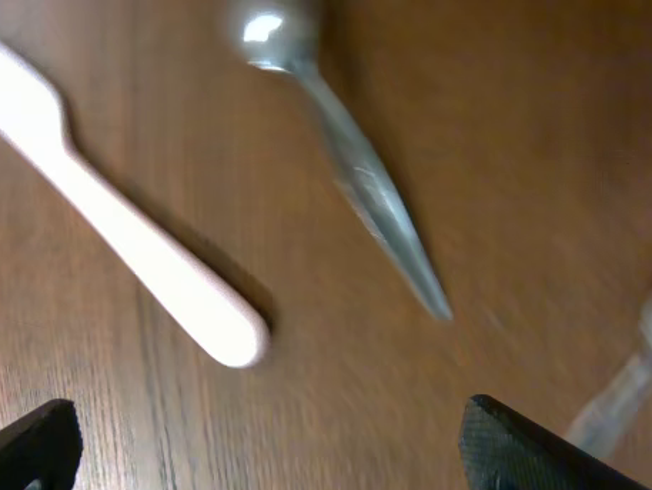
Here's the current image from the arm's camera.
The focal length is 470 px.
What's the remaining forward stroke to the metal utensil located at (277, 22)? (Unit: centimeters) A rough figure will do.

9

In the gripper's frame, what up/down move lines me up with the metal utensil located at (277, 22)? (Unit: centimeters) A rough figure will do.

7 up

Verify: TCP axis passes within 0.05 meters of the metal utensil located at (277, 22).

no

